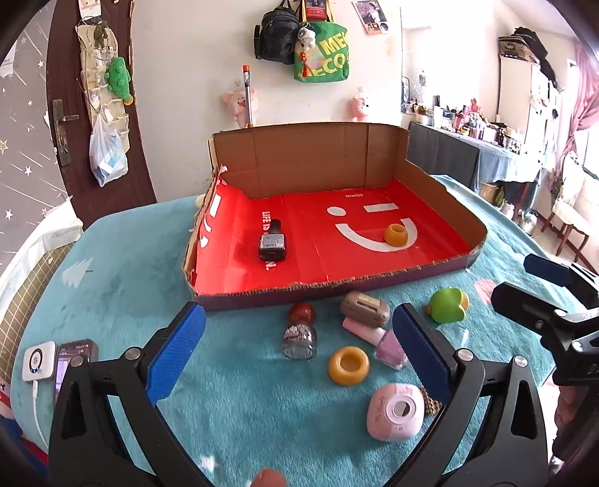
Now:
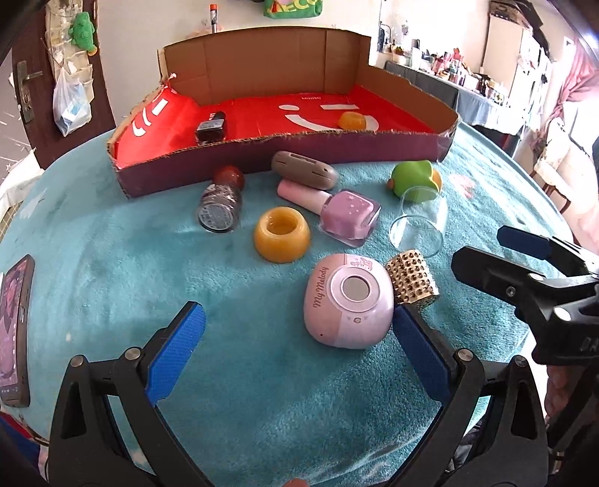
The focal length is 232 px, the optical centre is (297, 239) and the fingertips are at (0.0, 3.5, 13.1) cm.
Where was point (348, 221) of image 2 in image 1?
[397, 356]
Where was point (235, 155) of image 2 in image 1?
[307, 292]
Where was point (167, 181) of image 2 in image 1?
[243, 306]
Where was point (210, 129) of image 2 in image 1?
[273, 248]
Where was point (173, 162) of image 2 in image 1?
[253, 297]
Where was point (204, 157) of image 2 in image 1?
[281, 296]
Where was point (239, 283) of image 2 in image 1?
[319, 403]
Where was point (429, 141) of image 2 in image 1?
[461, 260]
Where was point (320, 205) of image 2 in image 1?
[376, 341]
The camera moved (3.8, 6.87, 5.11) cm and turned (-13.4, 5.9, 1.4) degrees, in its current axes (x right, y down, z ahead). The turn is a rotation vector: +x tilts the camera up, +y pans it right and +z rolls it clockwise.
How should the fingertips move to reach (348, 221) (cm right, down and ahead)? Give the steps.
Same point in image 1: (397, 356)
Lens distortion: too large to triangulate
Depth ≈ 14.6 cm
Right of the camera = (x − centre x) × depth / focal length = (348 − 297) × 14.6 / 232 = 3.2 cm
Down from the camera = (y − centre y) × depth / focal length = (221 − 239) × 14.6 / 232 = -1.1 cm
From the fingertips = (right, down, depth) − fingertips = (3.2, -1.1, 14.6) − (0.0, 3.5, 13.1) = (3.2, -4.6, 1.5) cm
Between the fingers? no
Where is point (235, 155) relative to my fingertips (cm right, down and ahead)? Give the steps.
Same point in image 1: (307, 292)
Lens distortion: too large to triangulate
Depth ≈ 17.6 cm
Right of the camera ≈ -5.1 cm
Down from the camera ≈ -6.8 cm
From the fingertips = (right, down, depth) − fingertips = (-5.1, -6.8, 17.6) − (0.0, 3.5, 13.1) = (-5.1, -10.3, 4.5) cm
Between the fingers? no
